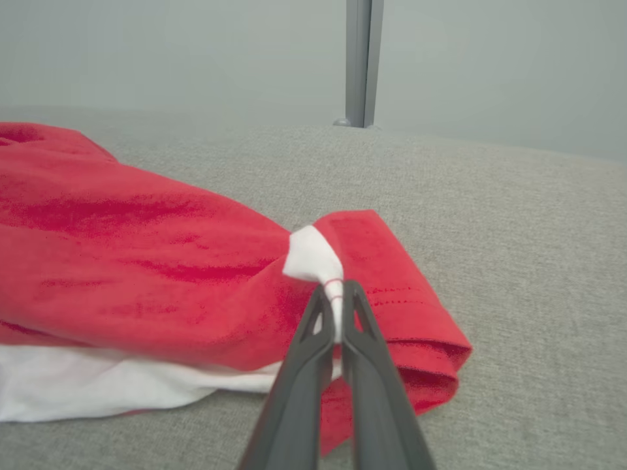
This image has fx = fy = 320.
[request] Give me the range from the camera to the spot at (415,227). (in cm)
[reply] That's 19.7 centimetres.
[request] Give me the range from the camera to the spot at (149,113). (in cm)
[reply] That's 37.9 centimetres.
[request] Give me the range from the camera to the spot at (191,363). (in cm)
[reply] That's 12.2 centimetres.
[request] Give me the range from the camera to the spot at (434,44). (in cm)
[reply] That's 51.1 centimetres.
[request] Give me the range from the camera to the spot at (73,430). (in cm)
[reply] That's 12.0 centimetres.
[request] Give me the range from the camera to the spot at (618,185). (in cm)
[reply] That's 24.2 centimetres.
